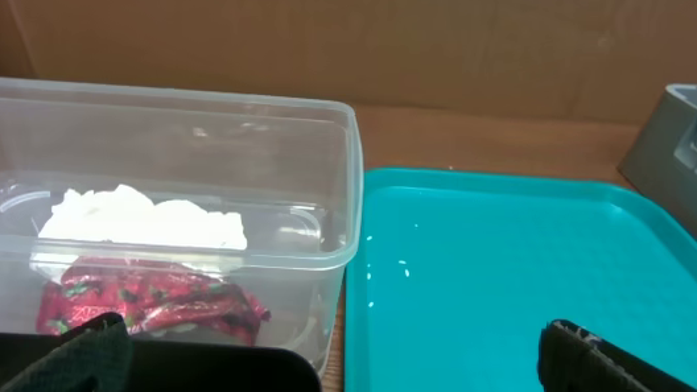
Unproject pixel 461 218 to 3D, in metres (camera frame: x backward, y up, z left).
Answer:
(-0.403, -0.021, -0.105)

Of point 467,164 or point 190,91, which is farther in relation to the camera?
point 467,164

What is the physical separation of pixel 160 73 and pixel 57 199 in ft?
0.988

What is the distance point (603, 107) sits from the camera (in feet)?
2.006

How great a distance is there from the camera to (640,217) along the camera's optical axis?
42.2cm

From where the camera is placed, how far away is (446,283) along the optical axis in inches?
13.13

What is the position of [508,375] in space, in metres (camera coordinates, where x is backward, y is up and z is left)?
(-0.273, -0.113, -0.100)

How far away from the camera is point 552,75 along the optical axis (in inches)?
23.04

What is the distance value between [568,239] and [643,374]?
1.167 feet

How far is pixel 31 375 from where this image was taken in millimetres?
65

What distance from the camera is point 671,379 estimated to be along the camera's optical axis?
6.8 centimetres

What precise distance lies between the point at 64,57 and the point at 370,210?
52.4cm

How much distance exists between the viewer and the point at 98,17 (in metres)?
0.565

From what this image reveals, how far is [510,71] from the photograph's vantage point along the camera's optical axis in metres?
0.582

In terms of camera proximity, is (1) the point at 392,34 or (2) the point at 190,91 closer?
(2) the point at 190,91

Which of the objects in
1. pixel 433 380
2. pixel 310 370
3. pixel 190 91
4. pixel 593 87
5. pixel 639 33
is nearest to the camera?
pixel 310 370

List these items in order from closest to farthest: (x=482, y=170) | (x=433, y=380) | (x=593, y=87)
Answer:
(x=433, y=380)
(x=482, y=170)
(x=593, y=87)

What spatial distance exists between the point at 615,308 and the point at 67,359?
36.1cm

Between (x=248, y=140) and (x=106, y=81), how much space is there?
0.401 metres

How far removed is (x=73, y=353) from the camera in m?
0.075

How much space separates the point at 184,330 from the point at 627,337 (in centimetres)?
29.8

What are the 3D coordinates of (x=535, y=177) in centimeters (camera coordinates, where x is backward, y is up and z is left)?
(-44.5, 1.9, -19.2)

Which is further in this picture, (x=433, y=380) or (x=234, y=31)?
(x=234, y=31)
